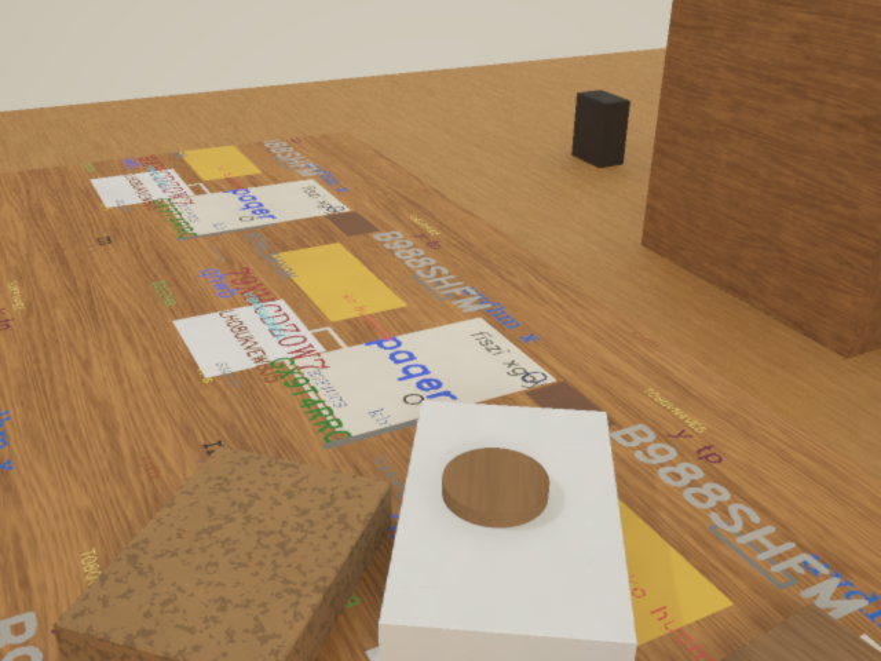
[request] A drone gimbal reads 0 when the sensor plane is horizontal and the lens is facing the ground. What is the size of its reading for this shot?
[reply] 62 degrees.
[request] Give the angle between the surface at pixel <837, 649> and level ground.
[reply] 0 degrees.
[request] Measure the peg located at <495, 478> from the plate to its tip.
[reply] 7 mm.
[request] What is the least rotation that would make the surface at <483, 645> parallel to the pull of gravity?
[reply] 0 degrees.
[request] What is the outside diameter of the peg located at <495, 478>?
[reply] 42 mm.
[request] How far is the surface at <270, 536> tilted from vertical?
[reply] 90 degrees.
